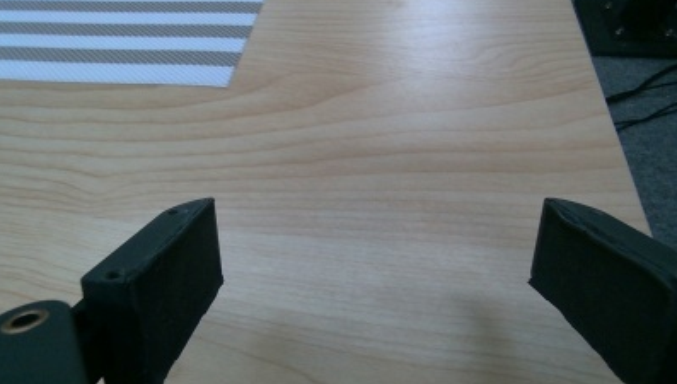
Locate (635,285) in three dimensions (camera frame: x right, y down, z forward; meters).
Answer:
(0.052, 0.016, 0.063)

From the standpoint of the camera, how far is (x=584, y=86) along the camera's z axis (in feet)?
0.541

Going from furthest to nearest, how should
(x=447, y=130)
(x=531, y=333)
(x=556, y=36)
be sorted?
(x=556, y=36) → (x=447, y=130) → (x=531, y=333)

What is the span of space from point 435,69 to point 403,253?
0.097 meters

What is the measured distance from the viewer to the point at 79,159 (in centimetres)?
16.2

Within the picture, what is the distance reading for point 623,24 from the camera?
52.74 inches

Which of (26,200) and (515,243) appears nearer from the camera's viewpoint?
(515,243)

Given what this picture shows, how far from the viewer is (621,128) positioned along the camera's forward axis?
109.9cm

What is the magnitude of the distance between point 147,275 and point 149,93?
0.481 ft

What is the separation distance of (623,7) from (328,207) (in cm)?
180.7

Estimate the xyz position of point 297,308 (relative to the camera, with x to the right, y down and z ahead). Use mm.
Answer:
(-13, 38, 121)

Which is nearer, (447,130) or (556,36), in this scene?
(447,130)

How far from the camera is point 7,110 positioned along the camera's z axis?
182mm

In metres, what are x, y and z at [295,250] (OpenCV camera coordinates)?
(-0.015, 0.021, 0.132)

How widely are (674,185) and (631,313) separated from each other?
1.258 m

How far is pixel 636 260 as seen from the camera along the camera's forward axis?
6.3 cm

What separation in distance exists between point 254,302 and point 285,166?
0.056 meters

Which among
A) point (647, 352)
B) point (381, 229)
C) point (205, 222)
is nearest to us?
point (647, 352)

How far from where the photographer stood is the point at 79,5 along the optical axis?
0.227 meters

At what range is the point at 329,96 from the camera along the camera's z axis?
0.563 feet

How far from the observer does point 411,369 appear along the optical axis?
109mm

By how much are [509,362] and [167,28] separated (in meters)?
0.228
